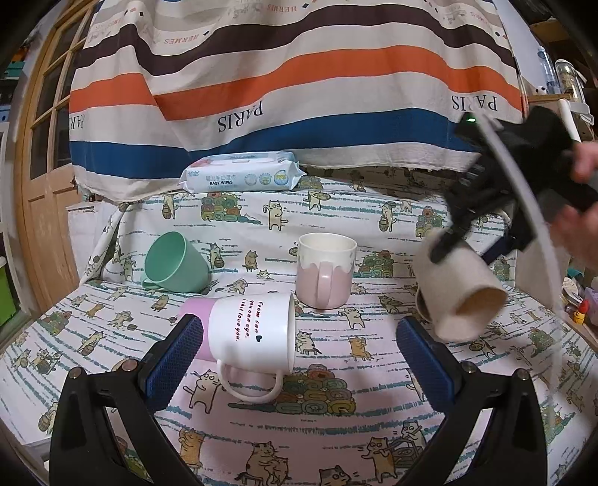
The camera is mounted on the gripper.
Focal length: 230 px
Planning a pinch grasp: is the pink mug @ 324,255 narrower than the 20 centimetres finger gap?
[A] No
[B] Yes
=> B
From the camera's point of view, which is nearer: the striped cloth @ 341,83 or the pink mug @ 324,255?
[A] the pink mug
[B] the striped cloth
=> A
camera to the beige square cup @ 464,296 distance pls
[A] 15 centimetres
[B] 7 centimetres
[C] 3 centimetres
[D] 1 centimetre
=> A
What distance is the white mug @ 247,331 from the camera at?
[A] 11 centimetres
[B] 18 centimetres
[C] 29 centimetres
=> B
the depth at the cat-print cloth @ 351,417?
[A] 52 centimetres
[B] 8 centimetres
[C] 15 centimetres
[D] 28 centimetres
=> C
